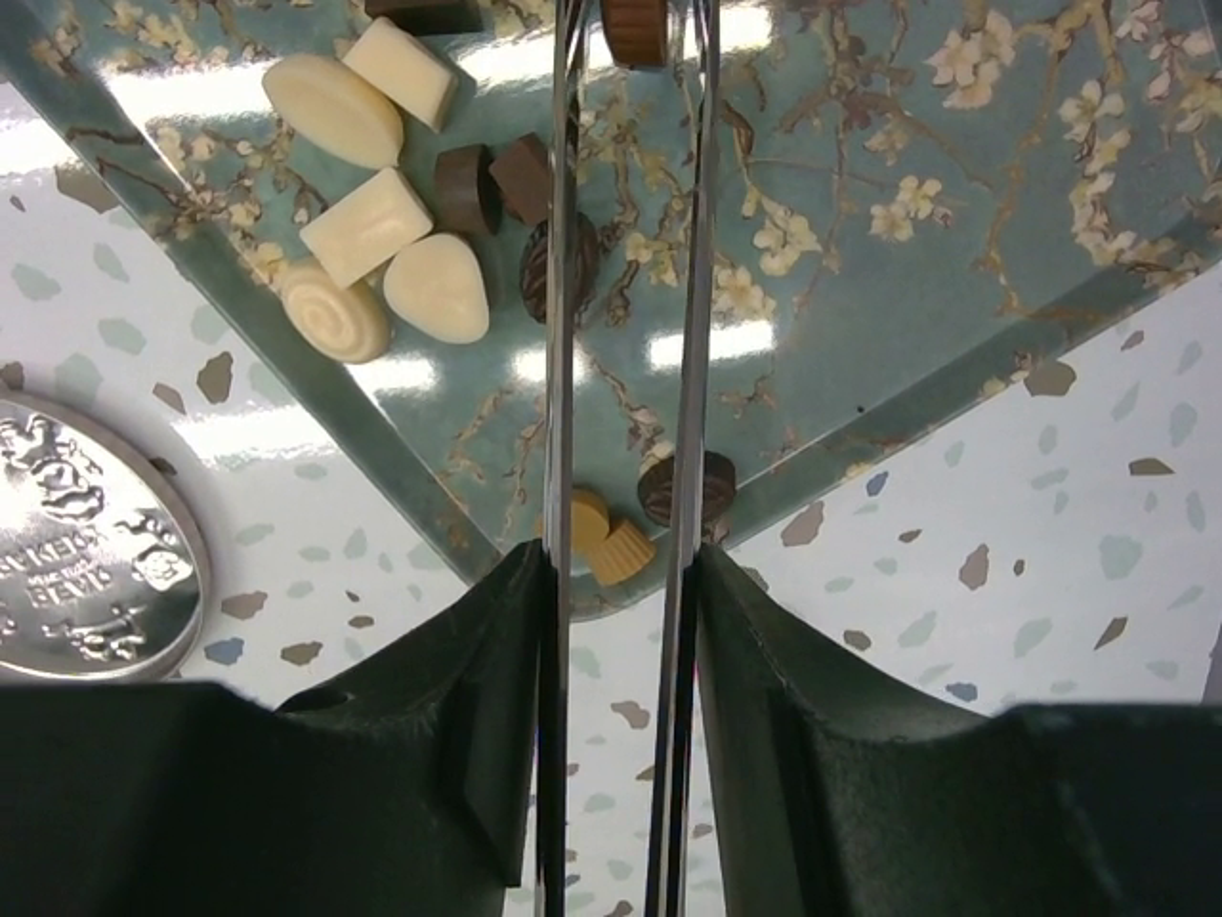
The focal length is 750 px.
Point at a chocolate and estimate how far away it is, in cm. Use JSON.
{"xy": [468, 201], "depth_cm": 21.5}
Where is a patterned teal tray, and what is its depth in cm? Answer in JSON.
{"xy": [965, 182], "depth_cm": 23.7}
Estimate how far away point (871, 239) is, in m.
0.24
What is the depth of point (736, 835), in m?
0.09
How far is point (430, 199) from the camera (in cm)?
23.2
